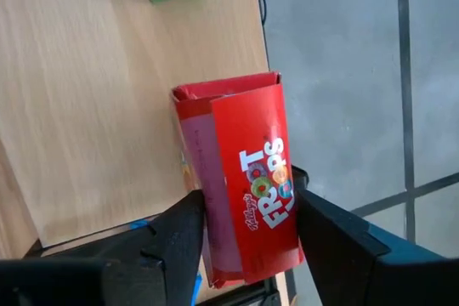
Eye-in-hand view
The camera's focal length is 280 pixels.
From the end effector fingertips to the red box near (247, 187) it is 20 millimetres.
